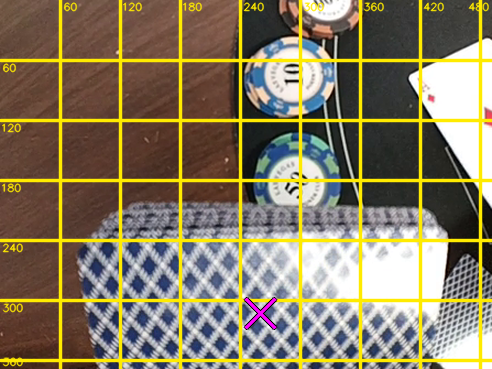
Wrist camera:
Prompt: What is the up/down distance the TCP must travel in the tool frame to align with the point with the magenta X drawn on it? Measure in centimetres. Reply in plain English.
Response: Shift 4.1cm up to line up.

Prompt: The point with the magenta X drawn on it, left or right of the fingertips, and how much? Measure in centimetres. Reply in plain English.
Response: It's 0.2cm left.

